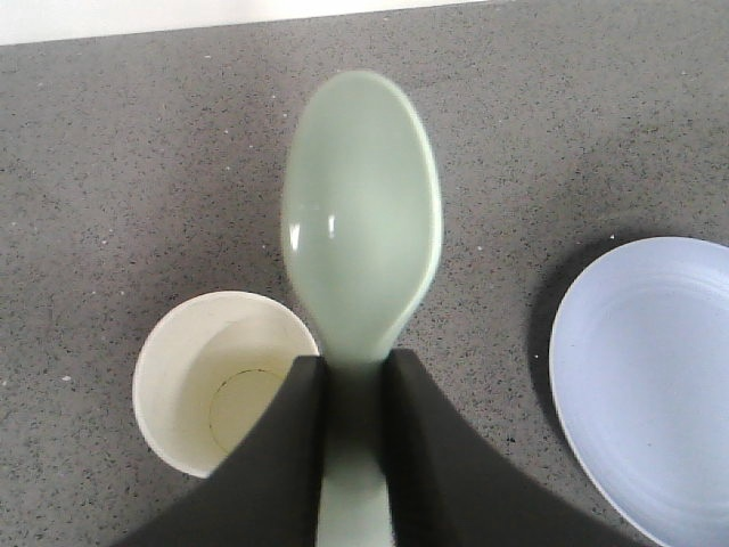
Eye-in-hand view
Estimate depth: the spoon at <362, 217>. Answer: Approximately 0.121 m.
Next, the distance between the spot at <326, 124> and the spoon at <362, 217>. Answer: Approximately 0.024 m.
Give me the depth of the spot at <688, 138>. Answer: Approximately 0.506 m.
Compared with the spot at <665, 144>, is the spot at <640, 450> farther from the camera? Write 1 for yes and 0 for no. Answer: 0
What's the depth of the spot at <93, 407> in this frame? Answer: Approximately 0.377 m.
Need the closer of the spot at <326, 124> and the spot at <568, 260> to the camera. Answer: The spot at <326, 124>.
